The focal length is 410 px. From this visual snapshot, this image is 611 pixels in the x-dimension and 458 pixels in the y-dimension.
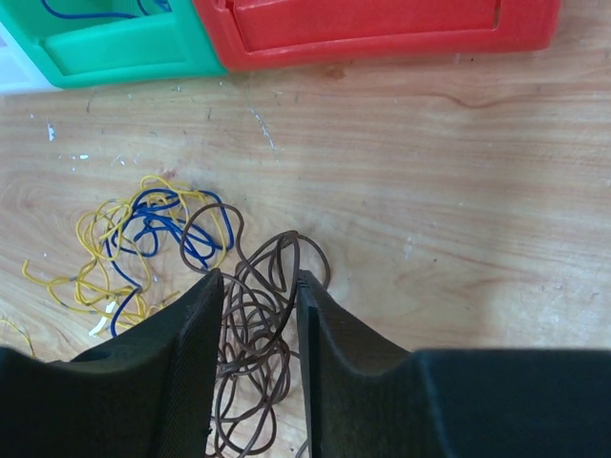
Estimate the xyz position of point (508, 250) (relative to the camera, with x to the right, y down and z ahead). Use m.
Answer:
(0.075, 0.008, 0.156)

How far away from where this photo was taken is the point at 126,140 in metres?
0.24

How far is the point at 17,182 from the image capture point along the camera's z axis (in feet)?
0.96

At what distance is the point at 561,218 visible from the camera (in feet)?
0.49

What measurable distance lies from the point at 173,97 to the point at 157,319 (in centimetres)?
16.9

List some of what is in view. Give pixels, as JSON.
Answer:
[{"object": "brown wires", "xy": [259, 334]}]

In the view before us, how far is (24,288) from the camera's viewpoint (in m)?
0.29

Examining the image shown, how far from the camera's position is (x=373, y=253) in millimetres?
177

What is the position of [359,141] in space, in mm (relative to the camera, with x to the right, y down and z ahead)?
(23, -38, 180)

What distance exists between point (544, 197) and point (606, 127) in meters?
0.03

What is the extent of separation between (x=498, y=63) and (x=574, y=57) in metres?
0.02

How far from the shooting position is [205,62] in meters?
0.17

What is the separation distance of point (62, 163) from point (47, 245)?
60 millimetres

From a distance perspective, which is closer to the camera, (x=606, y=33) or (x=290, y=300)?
(x=606, y=33)

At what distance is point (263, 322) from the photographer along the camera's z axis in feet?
0.65

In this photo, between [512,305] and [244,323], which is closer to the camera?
[512,305]

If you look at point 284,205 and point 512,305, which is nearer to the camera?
point 512,305

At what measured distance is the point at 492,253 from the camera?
0.16m
